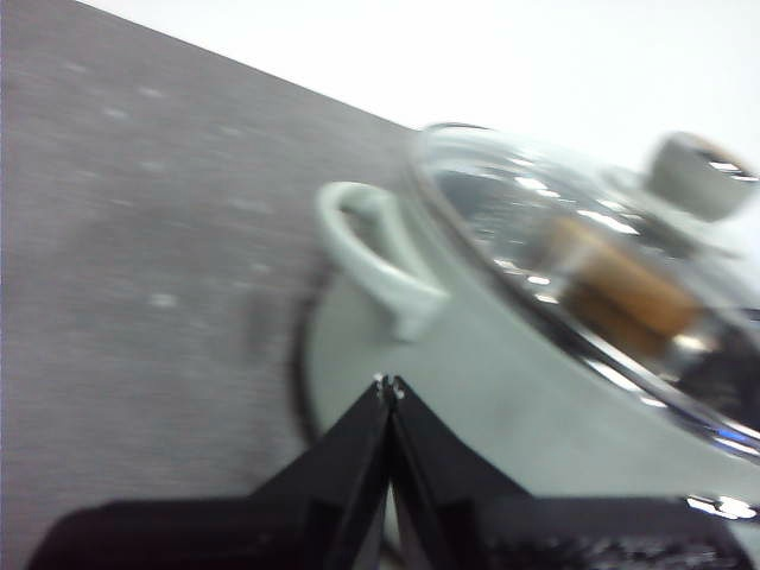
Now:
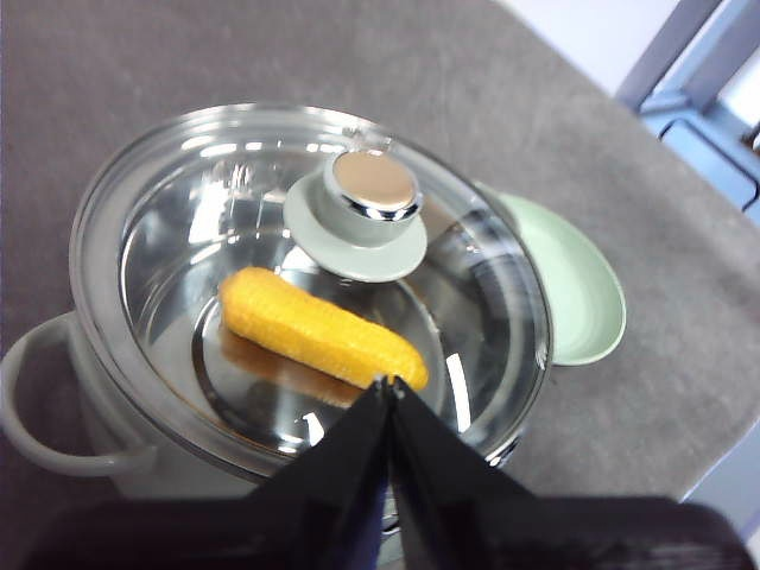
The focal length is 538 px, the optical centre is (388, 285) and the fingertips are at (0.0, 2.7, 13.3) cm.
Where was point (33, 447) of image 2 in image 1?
[353, 241]
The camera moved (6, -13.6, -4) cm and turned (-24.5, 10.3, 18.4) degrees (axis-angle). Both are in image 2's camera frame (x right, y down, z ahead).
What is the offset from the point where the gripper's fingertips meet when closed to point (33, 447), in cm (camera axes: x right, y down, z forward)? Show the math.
Match in image 1: (353, 241)
Lens distortion: small
With the camera's turn undone = (353, 241) rotated by (24.5, -10.3, -18.4) degrees = (186, 17)
Parallax in y = 17 - 447 = -430 px
Pixels from centre = 17 - 285 = -268 px
Depth = (focal length * move down - pixels from centre * move ahead) / parallax = (538 * (-13.6) - (-268) * (-4)) / (-430) = (-7316.8 - 1072) / (-430) = -8388.8 / (-430) = 19.5 cm
Right of the camera = (x - centre x) * depth / focal length = (33 - 388) * 19.5 / 538 = -12.9 cm
Down from the camera = (y - centre y) * depth / focal length = (447 - 285) * 19.5 / 538 = 5.9 cm
Offset = (right, down, depth) - fingertips = (-12.9, 5.9, 19.5) - (0.0, 2.7, 13.3) = (-12.9, 3.2, 6.2) cm
If I closed now, would that point be between the fingertips? no
